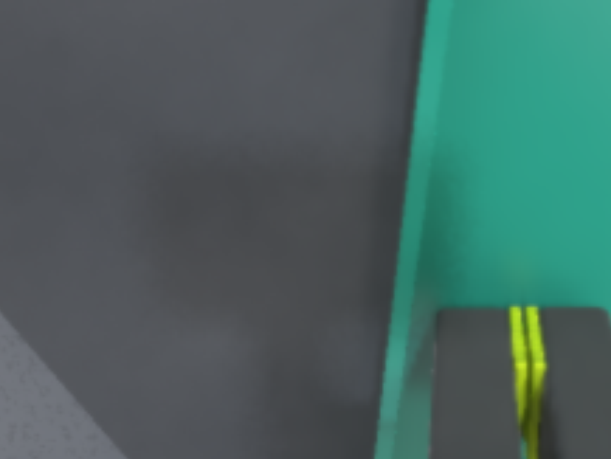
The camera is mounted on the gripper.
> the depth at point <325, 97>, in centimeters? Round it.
Around 12 cm
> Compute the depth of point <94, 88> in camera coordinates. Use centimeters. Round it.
Around 13 cm
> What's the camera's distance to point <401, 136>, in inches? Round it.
Around 5 in
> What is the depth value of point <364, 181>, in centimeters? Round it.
Around 13 cm
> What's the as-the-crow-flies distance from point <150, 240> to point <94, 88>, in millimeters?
Around 27 mm
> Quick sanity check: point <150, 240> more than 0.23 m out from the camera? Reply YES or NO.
NO
